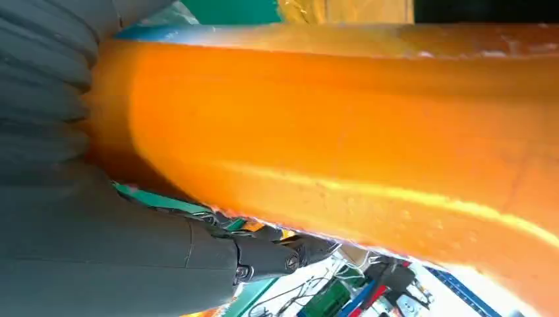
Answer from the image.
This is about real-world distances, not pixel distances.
what is distance between pixel (272, 283) and pixel (230, 20) -> Estimated: 70.2 cm.
Give me the range from the camera to pixel (230, 20). -> Close to 26.2 cm.
I want to know how far pixel (312, 280) is from the camera. -> The depth is 102.1 cm.
Which has the larger distance to the camera, pixel (272, 283) or pixel (277, 14)? -> Pixel (272, 283) is the more distant one.
Using depth, how far is pixel (277, 14) from pixel (312, 280)? -> approx 94.1 cm
